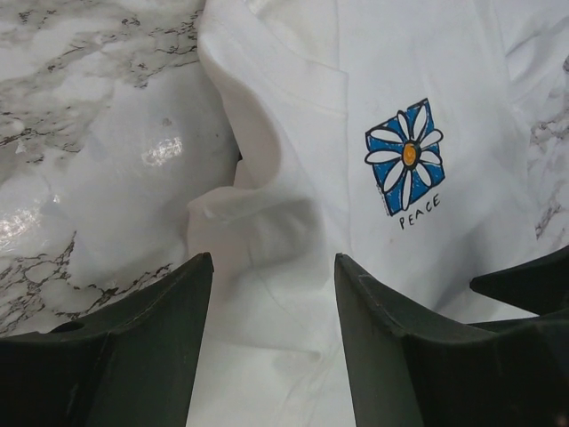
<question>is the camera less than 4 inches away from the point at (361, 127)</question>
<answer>no</answer>
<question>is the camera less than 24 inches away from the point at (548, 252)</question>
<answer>yes</answer>
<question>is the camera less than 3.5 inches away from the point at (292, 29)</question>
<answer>no</answer>
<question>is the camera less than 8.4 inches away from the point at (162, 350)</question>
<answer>yes</answer>
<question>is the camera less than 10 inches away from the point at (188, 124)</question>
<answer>yes</answer>
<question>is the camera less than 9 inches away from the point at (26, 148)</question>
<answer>yes</answer>
